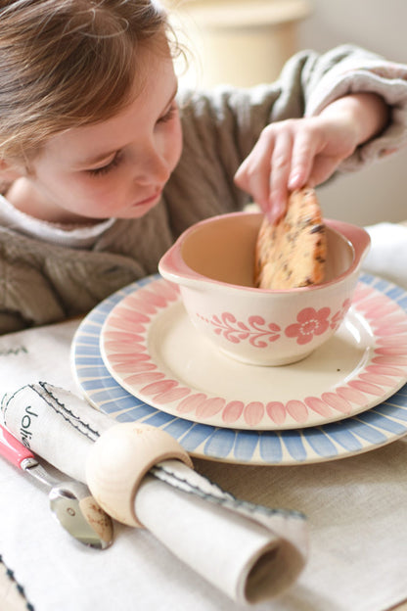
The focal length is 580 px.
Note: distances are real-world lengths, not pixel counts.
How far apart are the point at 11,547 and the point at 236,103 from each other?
2.82 feet

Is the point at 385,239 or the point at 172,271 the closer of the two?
the point at 172,271

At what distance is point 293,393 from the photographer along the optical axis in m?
0.49

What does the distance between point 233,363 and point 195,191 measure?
56 centimetres

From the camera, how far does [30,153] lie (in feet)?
2.18

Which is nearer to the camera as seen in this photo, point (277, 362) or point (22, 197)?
point (277, 362)

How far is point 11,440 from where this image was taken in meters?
0.48

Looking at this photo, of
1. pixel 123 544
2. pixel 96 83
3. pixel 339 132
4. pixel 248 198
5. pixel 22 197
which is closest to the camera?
pixel 123 544

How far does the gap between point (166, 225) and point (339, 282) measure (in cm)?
57

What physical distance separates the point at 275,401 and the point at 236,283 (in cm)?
22

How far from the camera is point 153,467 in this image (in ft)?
1.25

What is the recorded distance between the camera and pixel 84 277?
877mm

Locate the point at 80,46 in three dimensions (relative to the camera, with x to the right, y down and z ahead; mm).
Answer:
(-123, -260, 579)

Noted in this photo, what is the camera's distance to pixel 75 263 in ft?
2.83

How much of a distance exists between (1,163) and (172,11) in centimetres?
30

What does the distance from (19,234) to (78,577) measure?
576mm

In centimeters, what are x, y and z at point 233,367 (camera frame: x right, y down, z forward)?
(3, 6, 54)

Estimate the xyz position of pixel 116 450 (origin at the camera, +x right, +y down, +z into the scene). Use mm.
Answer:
(-57, 96, 383)

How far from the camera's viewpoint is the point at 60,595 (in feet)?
1.18

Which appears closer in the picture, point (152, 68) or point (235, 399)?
point (235, 399)

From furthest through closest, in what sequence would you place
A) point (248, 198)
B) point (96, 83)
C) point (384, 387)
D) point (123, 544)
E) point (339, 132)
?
point (248, 198), point (339, 132), point (96, 83), point (384, 387), point (123, 544)

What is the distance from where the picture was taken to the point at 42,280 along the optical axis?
33.9 inches

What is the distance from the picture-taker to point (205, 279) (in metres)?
0.49
